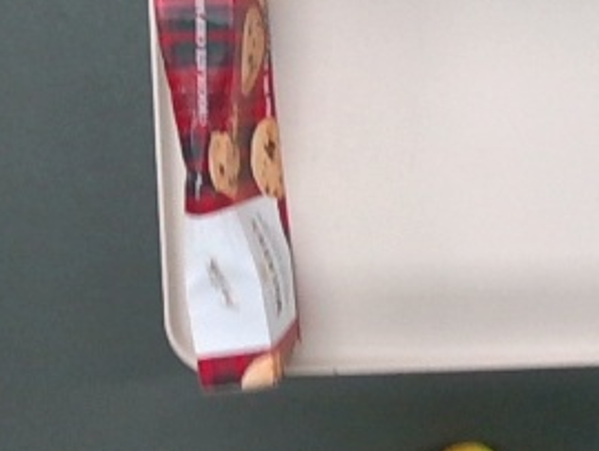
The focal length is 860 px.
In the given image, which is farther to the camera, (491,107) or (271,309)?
(491,107)

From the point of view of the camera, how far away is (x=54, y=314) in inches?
19.70

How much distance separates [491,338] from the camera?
49.6cm

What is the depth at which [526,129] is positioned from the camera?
480 mm

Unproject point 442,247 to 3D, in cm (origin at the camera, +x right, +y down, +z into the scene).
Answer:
(8.3, 1.3, 49.2)

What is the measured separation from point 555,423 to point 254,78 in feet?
0.868

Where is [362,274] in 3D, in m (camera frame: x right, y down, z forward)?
(0.037, 0.028, 0.494)

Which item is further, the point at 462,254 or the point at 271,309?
the point at 462,254

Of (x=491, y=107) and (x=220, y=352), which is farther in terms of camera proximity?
(x=491, y=107)

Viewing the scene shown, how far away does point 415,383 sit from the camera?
49.8 centimetres

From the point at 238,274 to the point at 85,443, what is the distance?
17.4 cm

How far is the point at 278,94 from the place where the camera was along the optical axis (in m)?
0.483

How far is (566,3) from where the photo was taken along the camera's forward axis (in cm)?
46.9

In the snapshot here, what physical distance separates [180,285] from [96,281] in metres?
0.048

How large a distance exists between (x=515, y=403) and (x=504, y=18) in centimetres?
22.1

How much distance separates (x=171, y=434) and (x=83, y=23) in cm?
23.8

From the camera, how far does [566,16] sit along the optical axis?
470 mm

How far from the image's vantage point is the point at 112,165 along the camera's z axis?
0.492 m

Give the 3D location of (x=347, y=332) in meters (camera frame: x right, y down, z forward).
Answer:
(0.028, 0.061, 0.497)

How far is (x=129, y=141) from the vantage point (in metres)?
0.490

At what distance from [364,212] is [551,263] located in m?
0.112
